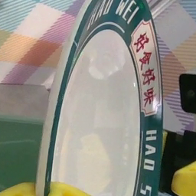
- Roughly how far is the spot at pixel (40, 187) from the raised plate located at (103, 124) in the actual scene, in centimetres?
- 10.2 cm.
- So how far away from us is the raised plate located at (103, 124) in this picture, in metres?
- 0.178 m.
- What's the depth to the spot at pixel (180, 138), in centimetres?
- 32.4 cm.
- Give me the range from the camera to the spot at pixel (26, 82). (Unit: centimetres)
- 82.9 cm.
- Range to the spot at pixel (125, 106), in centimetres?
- 20.3 cm.
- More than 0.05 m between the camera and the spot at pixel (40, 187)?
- Yes.
